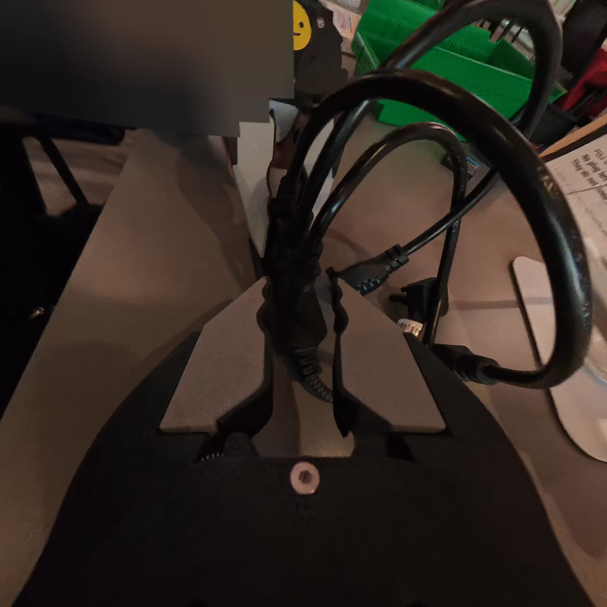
Input: Answer this for the image: the spot at pixel (x=15, y=183) closer to the camera than the bins at (x=460, y=65)? Answer in JSON.
Output: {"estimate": false}
Input: Say which is nearer to the lens: the spot at pixel (x=133, y=342) or the spot at pixel (x=575, y=469). Answer in JSON.
Output: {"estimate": "spot at pixel (x=133, y=342)"}
Input: what depth is the spot at pixel (x=255, y=217) at
(Unit: cm) A rough figure will do. Answer in JSON.
Output: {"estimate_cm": 18}
Input: How much depth separates the spot at pixel (x=114, y=304) from the spot at pixel (x=235, y=193)? (Unit: cm) A rough figure will do. Answer in JSON.
Output: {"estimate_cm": 8}
Input: Camera distance of the spot at pixel (x=365, y=123)? (Unit: cm) A rough figure will do. Answer in JSON.
Output: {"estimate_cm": 41}
Input: What distance separates the spot at pixel (x=575, y=469) from the bins at (x=460, y=65)? (Unit: cm) A rough figure will do. Answer in JSON.
Output: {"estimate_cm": 48}
